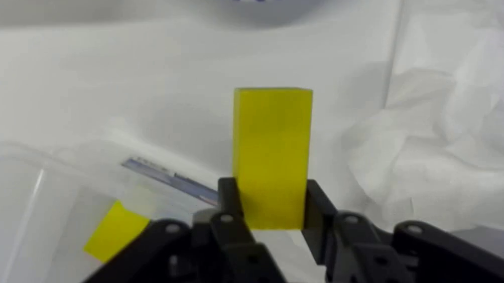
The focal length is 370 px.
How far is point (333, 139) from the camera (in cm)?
26.8
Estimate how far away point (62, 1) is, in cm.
25.4
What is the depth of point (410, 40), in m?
0.24
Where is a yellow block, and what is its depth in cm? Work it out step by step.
Position in the image: (273, 110)
Edges: (269, 228), (273, 88)
Apparent span = √((273 - 269)² + (228 - 88)²) = 140 px
Real span ≈ 5.7 cm
Distance from the camera = focal length × real span / apparent span = 370 × 5.7 / 140 = 15.1 cm
